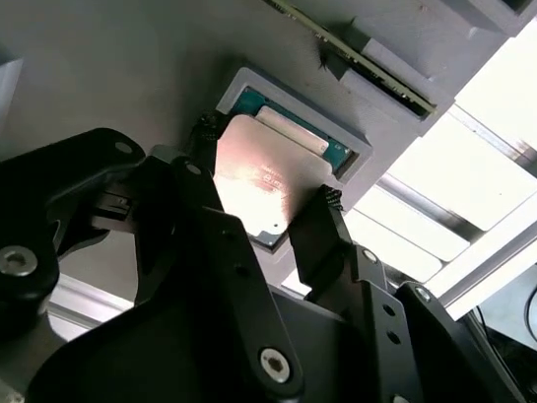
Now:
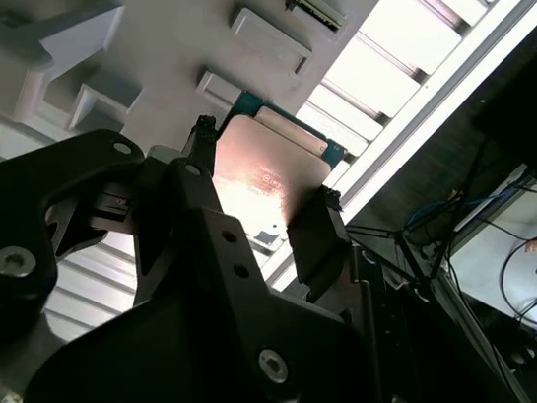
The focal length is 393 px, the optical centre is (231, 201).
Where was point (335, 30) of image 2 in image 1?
[423, 114]
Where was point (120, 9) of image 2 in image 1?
[12, 65]
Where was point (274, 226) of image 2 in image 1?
moved
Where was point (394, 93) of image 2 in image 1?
[496, 196]
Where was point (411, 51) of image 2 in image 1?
[536, 134]
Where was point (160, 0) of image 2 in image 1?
[83, 49]
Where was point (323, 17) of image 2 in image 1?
[401, 91]
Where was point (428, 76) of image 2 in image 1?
out of view
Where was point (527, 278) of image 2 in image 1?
out of view
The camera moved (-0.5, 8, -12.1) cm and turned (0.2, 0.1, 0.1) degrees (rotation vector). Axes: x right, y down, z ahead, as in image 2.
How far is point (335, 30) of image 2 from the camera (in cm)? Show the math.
Match in image 1: (423, 114)
Lens distortion: small
Without the rotation = (423, 114) rotated by (-0.2, -0.1, -0.1) degrees = (422, 115)
Disparity in x = 422 − 335 = 87 px
Pixels from centre = 422 − 231 = 191 px
Depth = (focal length × move right − pixels from centre × move ahead) / disparity = (393 × (-0.5) − 191 × (-12.1)) / 87 = (-196.5 − (-2311.1)) / 87 = 2114.6 / 87 = 24.3 cm
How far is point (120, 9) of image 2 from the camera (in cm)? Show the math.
Match in image 1: (12, 65)
Lens distortion: small
Without the rotation = (12, 65) rotated by (-0.2, -0.1, -0.1) degrees = (11, 67)
Disparity in x = 11 − 120 = -109 px
Pixels from centre = 11 − 231 = -220 px
Depth = (focal length × move right − pixels from centre × move ahead) / disparity = (393 × (-0.5) − (-220) × (-12.1)) / (-109) = (-196.5 − 2662) / (-109) = -2858.5 / (-109) = 26.2 cm
